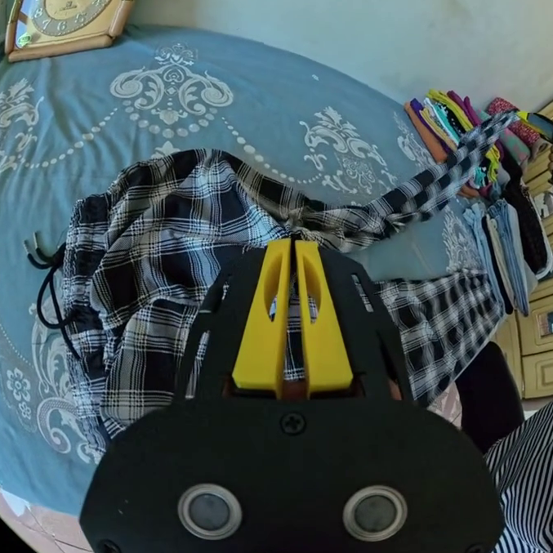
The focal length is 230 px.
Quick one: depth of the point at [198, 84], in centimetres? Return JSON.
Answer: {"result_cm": 32.6}
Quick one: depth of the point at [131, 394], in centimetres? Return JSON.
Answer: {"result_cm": 18.0}
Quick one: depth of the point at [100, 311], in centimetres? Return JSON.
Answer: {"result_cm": 18.3}
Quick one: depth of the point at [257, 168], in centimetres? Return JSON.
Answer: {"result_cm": 32.7}
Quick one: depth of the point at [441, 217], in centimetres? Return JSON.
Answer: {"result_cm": 52.0}
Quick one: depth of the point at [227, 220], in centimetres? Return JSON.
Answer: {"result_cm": 26.6}
